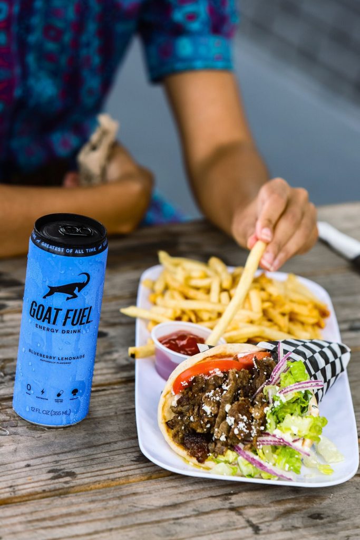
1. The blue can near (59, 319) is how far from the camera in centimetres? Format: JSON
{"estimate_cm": 65.8}
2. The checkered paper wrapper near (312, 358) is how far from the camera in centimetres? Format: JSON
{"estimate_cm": 74.3}
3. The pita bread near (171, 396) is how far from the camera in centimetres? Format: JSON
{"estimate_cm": 71.9}
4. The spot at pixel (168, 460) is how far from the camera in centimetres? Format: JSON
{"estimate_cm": 69.6}
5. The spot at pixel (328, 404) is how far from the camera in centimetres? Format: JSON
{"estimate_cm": 78.6}
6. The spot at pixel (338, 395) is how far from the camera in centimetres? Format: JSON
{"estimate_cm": 79.4}
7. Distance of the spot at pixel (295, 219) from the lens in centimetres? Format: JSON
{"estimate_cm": 88.3}
